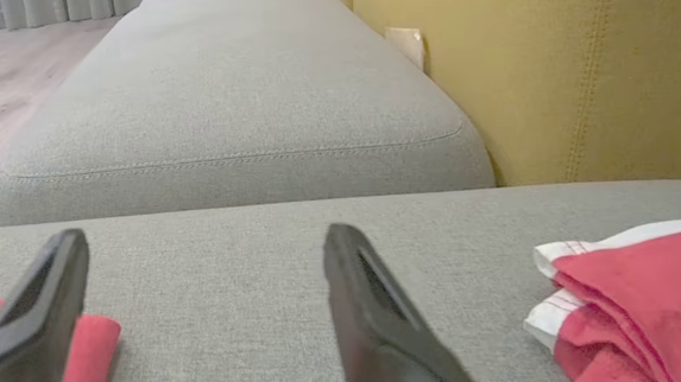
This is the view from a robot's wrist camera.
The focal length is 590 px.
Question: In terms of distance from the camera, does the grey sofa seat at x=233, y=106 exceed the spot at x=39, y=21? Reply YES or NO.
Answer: NO.

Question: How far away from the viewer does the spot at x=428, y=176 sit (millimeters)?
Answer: Approximately 637 millimeters.

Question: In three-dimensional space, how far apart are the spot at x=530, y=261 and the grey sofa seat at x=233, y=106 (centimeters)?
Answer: Approximately 40.8 centimeters.

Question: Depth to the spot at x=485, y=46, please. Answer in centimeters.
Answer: Approximately 72.1 centimeters.

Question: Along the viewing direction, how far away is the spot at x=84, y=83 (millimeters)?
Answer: Approximately 777 millimeters.

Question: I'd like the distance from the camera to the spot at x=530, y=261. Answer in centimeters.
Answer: Approximately 34.3 centimeters.

